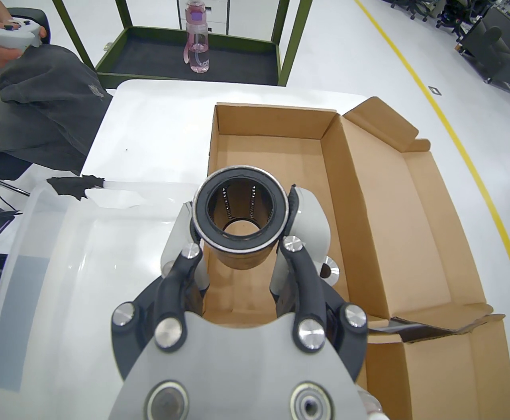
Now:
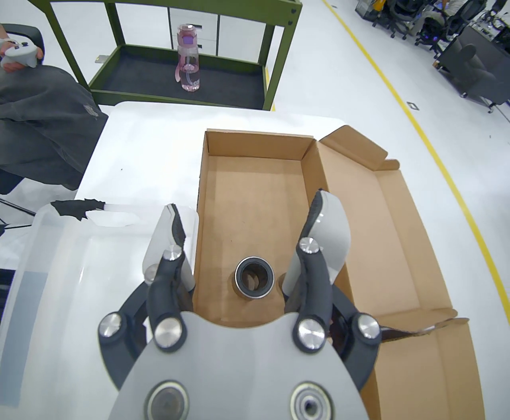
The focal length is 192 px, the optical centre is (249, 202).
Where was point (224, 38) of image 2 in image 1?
[234, 18]
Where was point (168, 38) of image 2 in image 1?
[176, 19]
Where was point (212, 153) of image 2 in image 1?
[223, 132]
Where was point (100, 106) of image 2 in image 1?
[107, 89]
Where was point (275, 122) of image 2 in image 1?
[291, 97]
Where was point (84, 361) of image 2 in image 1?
[86, 351]
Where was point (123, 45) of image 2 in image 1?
[130, 27]
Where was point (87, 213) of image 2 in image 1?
[87, 192]
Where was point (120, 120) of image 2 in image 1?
[125, 99]
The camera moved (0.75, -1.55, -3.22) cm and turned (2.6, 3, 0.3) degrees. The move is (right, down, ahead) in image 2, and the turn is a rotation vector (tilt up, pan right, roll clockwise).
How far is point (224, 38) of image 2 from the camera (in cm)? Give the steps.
In image 1: (234, 18)
Lens distortion: too large to triangulate
Estimated depth ≈ 149.7 cm
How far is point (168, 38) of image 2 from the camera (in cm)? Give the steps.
In image 1: (176, 19)
Lens distortion: too large to triangulate
Estimated depth ≈ 170.7 cm
